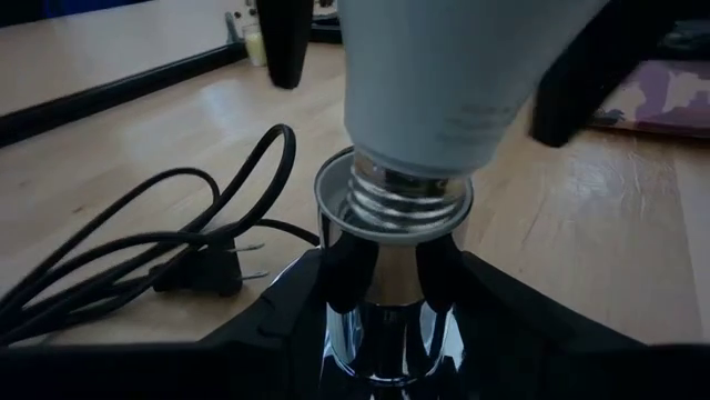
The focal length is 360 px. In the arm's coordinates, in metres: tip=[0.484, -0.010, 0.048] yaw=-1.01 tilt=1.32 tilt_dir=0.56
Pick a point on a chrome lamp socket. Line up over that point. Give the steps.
Chrome lamp socket: pixel (383, 335)
Where the gripper would land: (384, 364)
Offset right in the image ≈ -0.002 m
Offset up in the image ≈ -0.016 m (measured in the arm's xy plane; from this camera angle, the point appears above the landing spot)
Image right, in the arm's axes = (cos(yaw), sin(yaw)) = (cos(-1.01), sin(-1.01)) = (0.532, -0.847)
Image up, in the arm's axes = (-sin(yaw), cos(yaw)) = (0.847, 0.532)
Move = offset right · image right + offset up · image up = -0.002 · (0.532, -0.847) + (-0.016) · (0.847, 0.532) = (-0.015, -0.007) m
Target = tip + move = (0.484, -0.010) + (-0.015, -0.007) = (0.469, -0.017) m
Distance to move = √((-0.015)² + (-0.007)²) = 0.017 m
Lined up to begin with (within 0.02 m)? 0.017 < 0.02, so yes
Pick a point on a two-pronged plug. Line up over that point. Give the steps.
Two-pronged plug: pixel (212, 270)
Where the gripper would land: (384, 364)
Offset right in the image ≈ -0.076 m
Offset up in the image ≈ 0.037 m
Image right, in the arm's axes = (cos(yaw), sin(yaw)) = (cos(-1.01), sin(-1.01)) = (0.532, -0.847)
Image up, in the arm's axes = (-sin(yaw), cos(yaw)) = (0.847, 0.532)
Move = offset right · image right + offset up · image up = -0.076 · (0.532, -0.847) + 0.037 · (0.847, 0.532) = (-0.009, 0.084) m
Target = tip + move = (0.484, -0.010) + (-0.009, 0.084) = (0.475, 0.074) m
Distance to move = √((-0.009)² + 0.084²) = 0.084 m
Lined up to begin with (within 0.02 m)? 0.084 ≥ 0.02, so no
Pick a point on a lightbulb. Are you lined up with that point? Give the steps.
Lightbulb: pixel (444, 78)
Where the gripper would land: (384, 364)
Offset right in the image ≈ 0.005 m
Offset up in the image ≈ -0.018 m (measured in the arm's xy plane; from this camera angle, the point appears above the landing spot)
Image right, in the arm's axes = (cos(yaw), sin(yaw)) = (cos(-1.01), sin(-1.01)) = (0.532, -0.847)
Image up, in the arm's axes = (-sin(yaw), cos(yaw)) = (0.847, 0.532)
Move = offset right · image right + offset up · image up = 0.005 · (0.532, -0.847) + (-0.018) · (0.847, 0.532) = (-0.013, -0.014) m
Target = tip + move = (0.484, -0.010) + (-0.013, -0.014) = (0.471, -0.024) m
Distance to move = √((-0.013)² + (-0.014)²) = 0.019 m
Lined up (within 0.02 m)? 0.019 < 0.02, so yes
